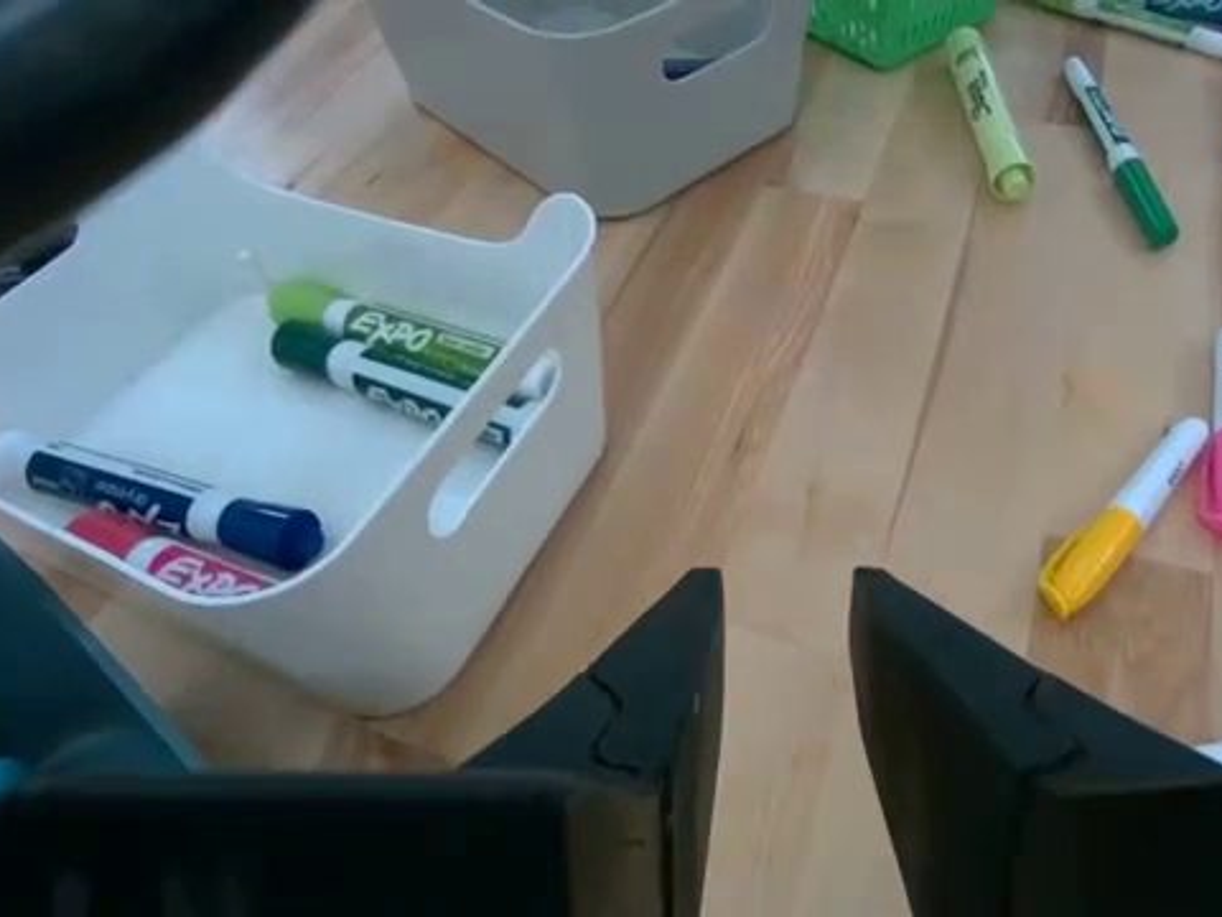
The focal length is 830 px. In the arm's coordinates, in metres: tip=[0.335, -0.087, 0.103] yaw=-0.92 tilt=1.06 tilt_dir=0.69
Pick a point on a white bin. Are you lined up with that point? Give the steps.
White bin: at (113, 357)
Spot straight below the gripper: (793, 856)
Offset right in the image ≈ -0.232 m
Offset up in the image ≈ 0.162 m
Image right, in the arm's axes = (cos(yaw), sin(yaw)) = (cos(-0.92), sin(-0.92)) = (0.606, -0.796)
Image up, in the arm's axes = (-sin(yaw), cos(yaw)) = (0.796, 0.606)
Move = offset right · image right + offset up · image up = -0.232 · (0.606, -0.796) + 0.162 · (0.796, 0.606) = (-0.012, 0.283) m
New position = tip + move = (0.335, -0.087) + (-0.012, 0.283) = (0.323, 0.196) m
Distance to move = √((-0.012)² + 0.283²) = 0.283 m
Lined up (within 0.02 m)? 0.283 ≥ 0.02, so no
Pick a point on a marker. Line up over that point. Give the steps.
Marker: at (1093, 551)
Spot straight below the gripper: (793, 856)
Offset right in the image ≈ 0.086 m
Offset up in the image ≈ 0.074 m
Image right, in the arm's axes = (cos(yaw), sin(yaw)) = (cos(-0.92), sin(-0.92)) = (0.606, -0.796)
Image up, in the arm's axes = (-sin(yaw), cos(yaw)) = (0.796, 0.606)
Move = offset right · image right + offset up · image up = 0.086 · (0.606, -0.796) + 0.074 · (0.796, 0.606) = (0.111, -0.024) m
New position = tip + move = (0.335, -0.087) + (0.111, -0.024) = (0.446, -0.111) m
Distance to move = √(0.111² + (-0.024)²) = 0.114 m
Lined up before the move (within 0.02 m)? 0.114 ≥ 0.02, so no
